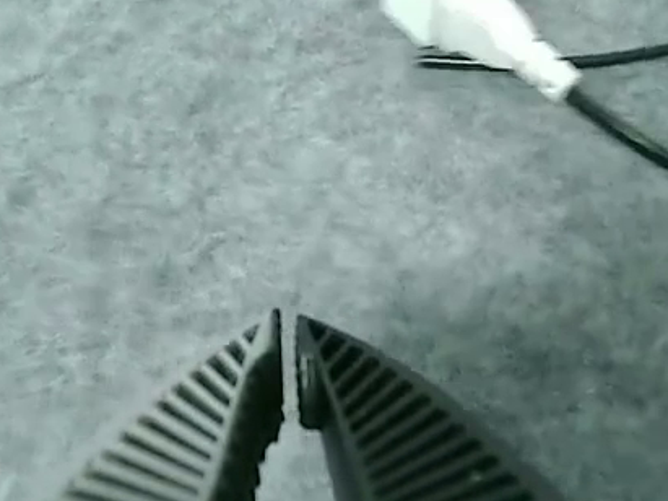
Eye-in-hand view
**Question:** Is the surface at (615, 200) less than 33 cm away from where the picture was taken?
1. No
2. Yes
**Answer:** 2.

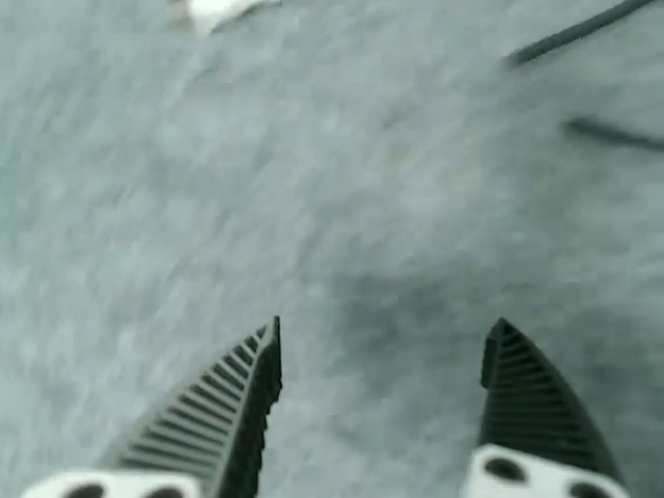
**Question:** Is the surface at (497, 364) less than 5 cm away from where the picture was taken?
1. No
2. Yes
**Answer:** 1.

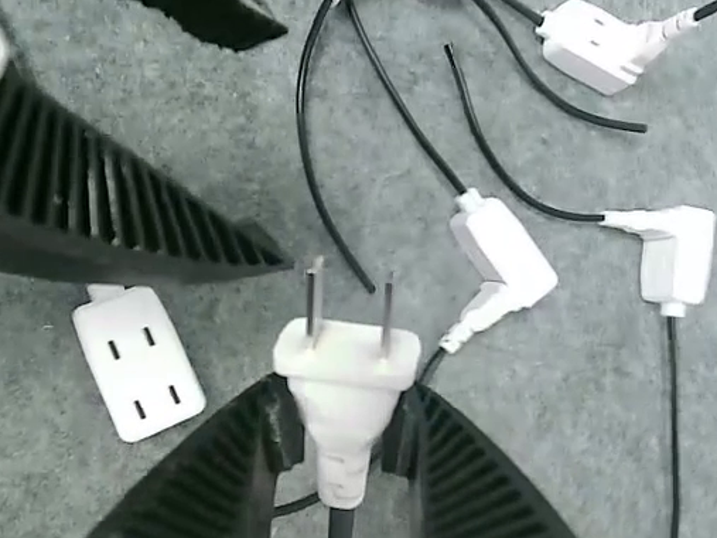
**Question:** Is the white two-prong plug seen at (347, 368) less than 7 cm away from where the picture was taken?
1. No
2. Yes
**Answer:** 1.

